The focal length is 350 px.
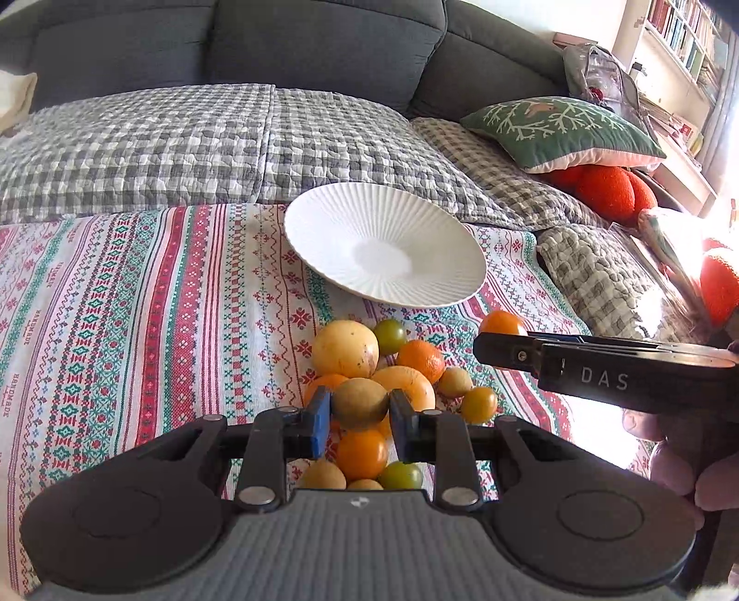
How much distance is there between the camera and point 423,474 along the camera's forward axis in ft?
0.704

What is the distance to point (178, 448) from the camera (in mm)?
78

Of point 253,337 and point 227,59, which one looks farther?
point 227,59

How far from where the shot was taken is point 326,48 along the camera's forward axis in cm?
64.4

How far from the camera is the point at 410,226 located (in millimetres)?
395

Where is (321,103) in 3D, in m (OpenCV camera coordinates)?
(-0.083, -0.467, 0.651)

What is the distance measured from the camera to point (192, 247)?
1.034 feet

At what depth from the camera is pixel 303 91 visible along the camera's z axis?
674 millimetres

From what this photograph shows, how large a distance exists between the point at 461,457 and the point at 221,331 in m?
0.224

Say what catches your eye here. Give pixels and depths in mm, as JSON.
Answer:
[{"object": "red-green striped woven cloth", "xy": [138, 301], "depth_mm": 251}, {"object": "small round tan-brown fruit", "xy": [360, 402], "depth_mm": 141}]

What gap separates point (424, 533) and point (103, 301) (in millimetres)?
311

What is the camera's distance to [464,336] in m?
0.307

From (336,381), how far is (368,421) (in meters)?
0.084

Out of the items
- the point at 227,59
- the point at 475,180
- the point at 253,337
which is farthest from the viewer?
the point at 227,59

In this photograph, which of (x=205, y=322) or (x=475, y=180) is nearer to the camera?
(x=205, y=322)

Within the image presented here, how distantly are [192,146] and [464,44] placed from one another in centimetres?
81.1

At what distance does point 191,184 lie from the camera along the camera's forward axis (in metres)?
0.347

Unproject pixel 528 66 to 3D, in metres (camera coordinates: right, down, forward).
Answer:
(0.508, -0.746, 0.734)
